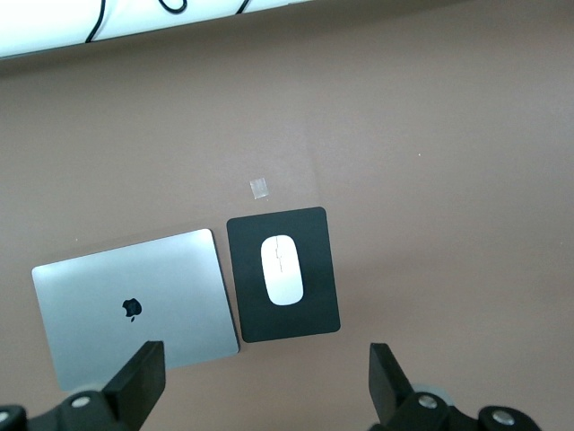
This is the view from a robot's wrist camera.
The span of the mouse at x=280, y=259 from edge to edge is 5.6 centimeters.
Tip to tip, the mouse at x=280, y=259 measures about 11.0 centimeters.
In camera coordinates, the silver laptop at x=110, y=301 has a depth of 56.2 centimeters.
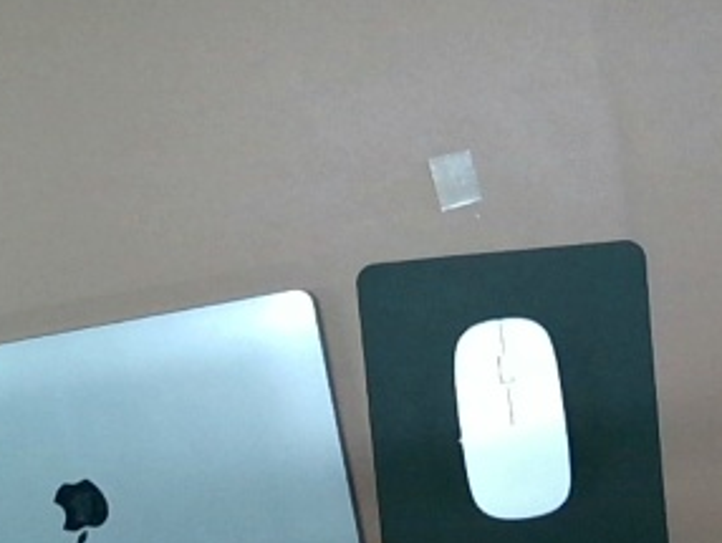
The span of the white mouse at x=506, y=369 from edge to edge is 5.7 centimeters.
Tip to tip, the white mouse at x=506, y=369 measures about 11.1 centimeters.
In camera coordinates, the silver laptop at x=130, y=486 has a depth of 55.8 centimeters.
